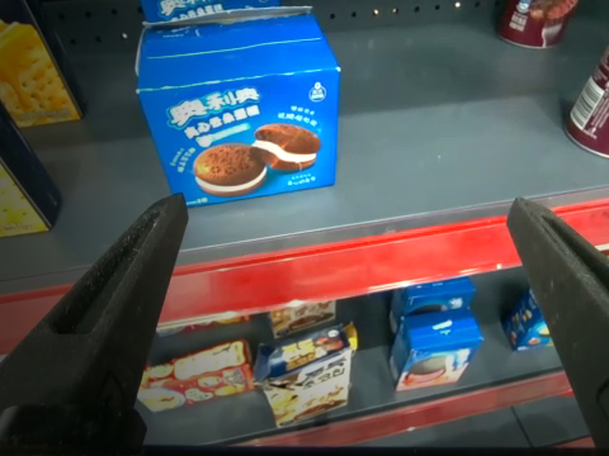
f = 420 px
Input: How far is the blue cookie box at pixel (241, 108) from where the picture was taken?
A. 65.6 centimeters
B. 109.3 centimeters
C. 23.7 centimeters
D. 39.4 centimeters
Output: C
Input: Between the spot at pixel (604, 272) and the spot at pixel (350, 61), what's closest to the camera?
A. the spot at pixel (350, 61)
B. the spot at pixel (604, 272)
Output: B
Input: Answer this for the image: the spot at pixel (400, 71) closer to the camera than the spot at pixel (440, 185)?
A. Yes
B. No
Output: B
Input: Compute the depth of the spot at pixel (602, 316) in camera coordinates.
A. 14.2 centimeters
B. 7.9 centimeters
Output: B
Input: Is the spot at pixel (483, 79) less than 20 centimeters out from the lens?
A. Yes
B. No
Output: B
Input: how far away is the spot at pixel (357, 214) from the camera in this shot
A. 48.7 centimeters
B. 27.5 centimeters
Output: B
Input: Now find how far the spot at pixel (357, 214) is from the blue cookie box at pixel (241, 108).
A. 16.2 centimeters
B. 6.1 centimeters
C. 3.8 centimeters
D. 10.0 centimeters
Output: D
